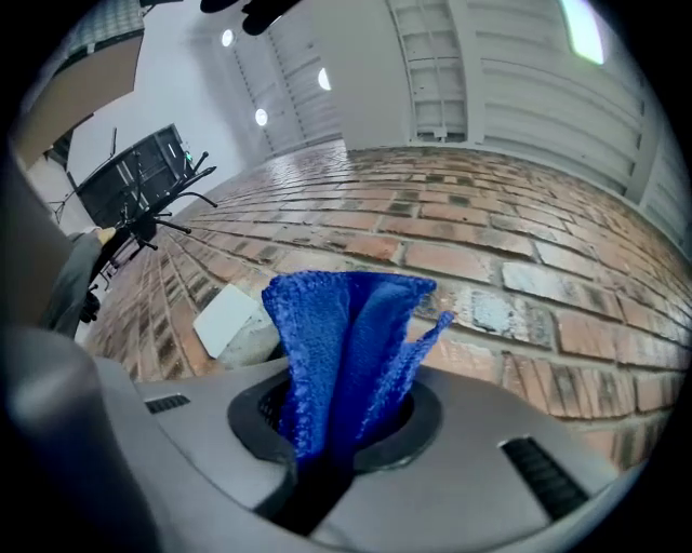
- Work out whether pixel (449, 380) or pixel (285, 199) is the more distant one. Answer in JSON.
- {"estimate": "pixel (285, 199)"}
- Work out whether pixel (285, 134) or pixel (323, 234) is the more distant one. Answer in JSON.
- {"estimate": "pixel (285, 134)"}
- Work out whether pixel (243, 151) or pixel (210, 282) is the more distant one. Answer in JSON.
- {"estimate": "pixel (243, 151)"}
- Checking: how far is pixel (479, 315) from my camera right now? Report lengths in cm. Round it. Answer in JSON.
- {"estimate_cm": 12}
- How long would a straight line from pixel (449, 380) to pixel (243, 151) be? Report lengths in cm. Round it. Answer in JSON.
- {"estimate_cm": 585}
